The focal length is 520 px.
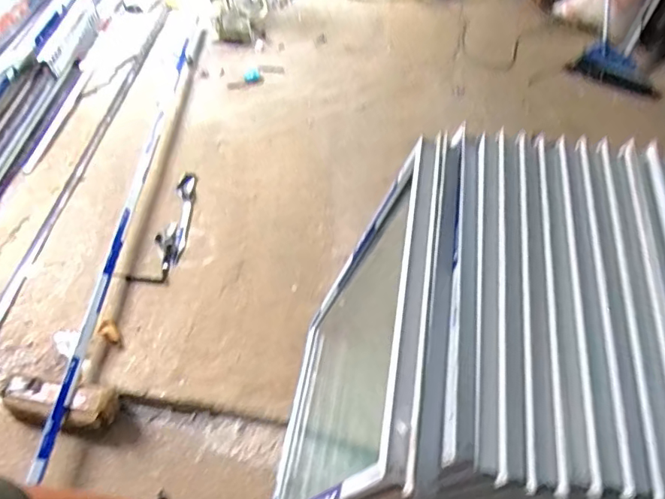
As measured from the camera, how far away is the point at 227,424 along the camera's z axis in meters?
1.41

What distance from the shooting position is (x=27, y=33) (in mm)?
2134

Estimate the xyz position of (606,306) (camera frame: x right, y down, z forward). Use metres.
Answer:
(0.390, 0.081, 0.766)

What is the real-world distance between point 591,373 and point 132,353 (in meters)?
1.24

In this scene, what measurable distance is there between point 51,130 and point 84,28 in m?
0.62

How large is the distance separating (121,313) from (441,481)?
1.02 meters

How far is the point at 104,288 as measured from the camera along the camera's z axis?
1.60 meters

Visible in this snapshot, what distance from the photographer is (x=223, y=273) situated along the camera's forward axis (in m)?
1.68

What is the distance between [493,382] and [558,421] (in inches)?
3.46

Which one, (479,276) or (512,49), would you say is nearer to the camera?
(479,276)

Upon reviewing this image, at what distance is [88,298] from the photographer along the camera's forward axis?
159.0cm

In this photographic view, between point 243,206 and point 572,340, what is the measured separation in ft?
4.38

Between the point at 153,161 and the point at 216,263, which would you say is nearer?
the point at 216,263

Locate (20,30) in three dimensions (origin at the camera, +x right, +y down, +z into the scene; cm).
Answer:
(-133.5, -93.8, 217.3)

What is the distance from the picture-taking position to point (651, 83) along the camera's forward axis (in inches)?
90.47

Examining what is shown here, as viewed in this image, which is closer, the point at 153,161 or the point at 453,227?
the point at 453,227

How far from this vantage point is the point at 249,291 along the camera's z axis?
164.4 centimetres

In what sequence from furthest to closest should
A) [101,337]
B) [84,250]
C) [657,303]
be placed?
[84,250]
[101,337]
[657,303]

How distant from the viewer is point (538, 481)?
0.63 meters

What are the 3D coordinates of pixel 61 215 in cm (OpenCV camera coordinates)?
(-95.3, -12.0, 179.5)

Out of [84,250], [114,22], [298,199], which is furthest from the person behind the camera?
[114,22]

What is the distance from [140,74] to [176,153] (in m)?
0.51

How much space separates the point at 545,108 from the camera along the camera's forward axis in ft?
7.35
